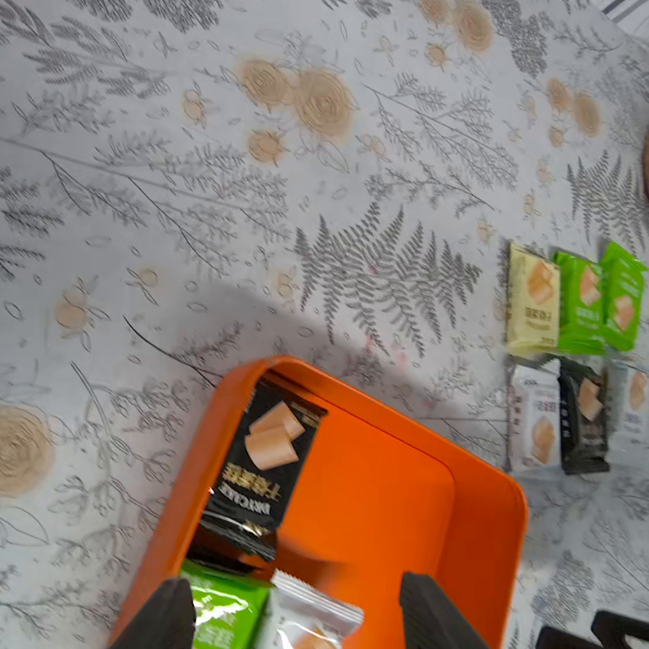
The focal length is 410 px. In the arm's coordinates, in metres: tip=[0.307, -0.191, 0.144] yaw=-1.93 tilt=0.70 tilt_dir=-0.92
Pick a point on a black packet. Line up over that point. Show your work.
Black packet: pixel (248, 500)
Spot straight below the gripper: (210, 515)
Offset right in the image ≈ 0.025 m
Offset up in the image ≈ -0.001 m
Image right, in the arm's axes = (cos(yaw), sin(yaw)) = (cos(-1.93), sin(-1.93)) = (-0.352, -0.936)
Image up, in the arm's axes = (-sin(yaw), cos(yaw)) = (0.936, -0.352)
Move = offset right × image right + offset up × image up = 0.025 × (-0.352, -0.936) + (-0.001) × (0.936, -0.352) = (-0.010, -0.023) m
New position = tip + move = (0.307, -0.191) + (-0.010, -0.023) = (0.297, -0.214) m
Length of the move = √((-0.010)² + (-0.023)²) = 0.025 m
Lined up before moving (within 0.02 m)? 0.025 ≥ 0.02, so no
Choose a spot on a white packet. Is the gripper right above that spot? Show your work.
White packet: pixel (304, 625)
Spot straight below the gripper: (210, 515)
Offset right in the image ≈ 0.055 m
Offset up in the image ≈ -0.062 m
Image right, in the arm's axes = (cos(yaw), sin(yaw)) = (cos(-1.93), sin(-1.93)) = (-0.352, -0.936)
Image up, in the arm's axes = (-sin(yaw), cos(yaw)) = (0.936, -0.352)
Move = offset right × image right + offset up × image up = 0.055 × (-0.352, -0.936) + (-0.062) × (0.936, -0.352) = (-0.077, -0.030) m
New position = tip + move = (0.307, -0.191) + (-0.077, -0.030) = (0.230, -0.221) m
Length of the move = √((-0.077)² + (-0.030)²) = 0.083 m
Lined up (within 0.02 m)? 0.083 ≥ 0.02, so no
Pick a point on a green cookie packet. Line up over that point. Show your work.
Green cookie packet: pixel (581, 299)
Spot straight below the gripper: (210, 515)
Offset right in the image ≈ 0.325 m
Offset up in the image ≈ 0.125 m
Image right, in the arm's axes = (cos(yaw), sin(yaw)) = (cos(-1.93), sin(-1.93)) = (-0.352, -0.936)
Image up, in the arm's axes = (-sin(yaw), cos(yaw)) = (0.936, -0.352)
Move = offset right × image right + offset up × image up = 0.325 × (-0.352, -0.936) + 0.125 × (0.936, -0.352) = (0.003, -0.348) m
New position = tip + move = (0.307, -0.191) + (0.003, -0.348) = (0.310, -0.539) m
Length of the move = √(0.003² + (-0.348)²) = 0.348 m
Lined up before moving (within 0.02 m)? 0.348 ≥ 0.02, so no
